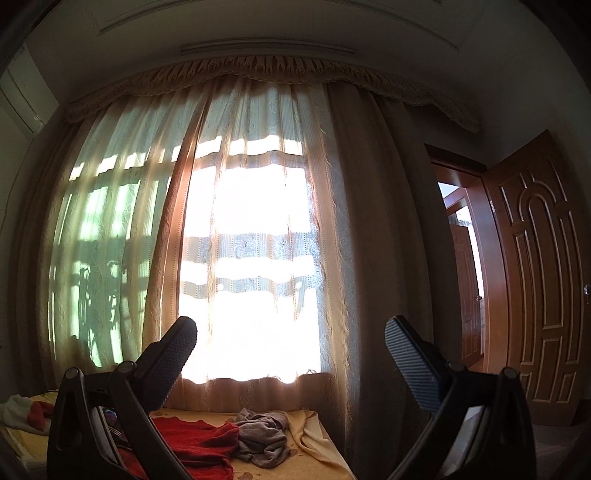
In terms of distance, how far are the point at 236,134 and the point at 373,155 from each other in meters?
0.617

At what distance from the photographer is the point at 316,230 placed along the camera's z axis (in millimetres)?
888

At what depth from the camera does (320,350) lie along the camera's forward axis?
813mm

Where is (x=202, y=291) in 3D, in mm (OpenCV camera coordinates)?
(-318, 142, 773)

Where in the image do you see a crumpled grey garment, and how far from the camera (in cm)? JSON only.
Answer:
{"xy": [263, 435], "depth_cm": 48.2}

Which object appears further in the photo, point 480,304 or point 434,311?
point 480,304

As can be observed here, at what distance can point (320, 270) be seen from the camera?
0.860 meters

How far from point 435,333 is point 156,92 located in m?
1.912

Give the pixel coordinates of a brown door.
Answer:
(535, 281)

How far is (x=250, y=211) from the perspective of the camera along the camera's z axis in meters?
0.852

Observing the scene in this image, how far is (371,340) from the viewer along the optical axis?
2.338ft

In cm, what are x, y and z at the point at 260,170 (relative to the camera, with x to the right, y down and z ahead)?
(-12.2, -33.4, 88.4)

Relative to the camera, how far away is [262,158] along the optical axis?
89.5 centimetres

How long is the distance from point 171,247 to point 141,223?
0.204 meters

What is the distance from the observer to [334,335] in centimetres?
78.4

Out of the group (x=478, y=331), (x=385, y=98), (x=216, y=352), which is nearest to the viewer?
(x=216, y=352)

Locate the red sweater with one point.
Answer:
(200, 439)

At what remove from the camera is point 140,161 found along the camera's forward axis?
33.69 inches

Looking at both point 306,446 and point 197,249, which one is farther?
point 197,249

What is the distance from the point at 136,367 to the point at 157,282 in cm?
77.7
